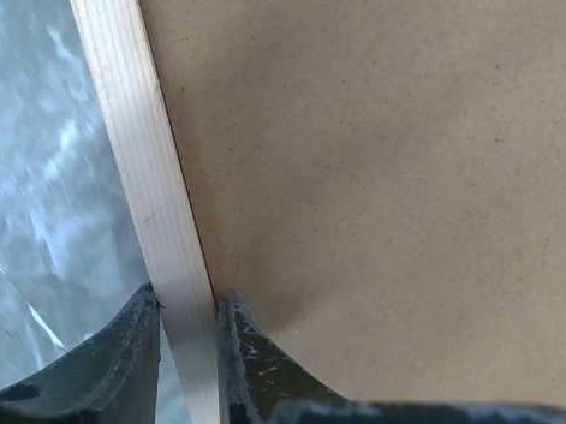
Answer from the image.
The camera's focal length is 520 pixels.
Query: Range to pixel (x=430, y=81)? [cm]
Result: About 14.6 cm
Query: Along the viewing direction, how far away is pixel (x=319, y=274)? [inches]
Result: About 6.2 in
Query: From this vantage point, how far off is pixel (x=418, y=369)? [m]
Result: About 0.171 m
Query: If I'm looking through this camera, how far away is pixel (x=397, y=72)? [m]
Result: About 0.144 m
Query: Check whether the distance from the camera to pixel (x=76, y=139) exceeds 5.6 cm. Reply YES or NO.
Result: YES
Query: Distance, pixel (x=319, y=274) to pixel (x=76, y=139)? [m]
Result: About 0.080 m
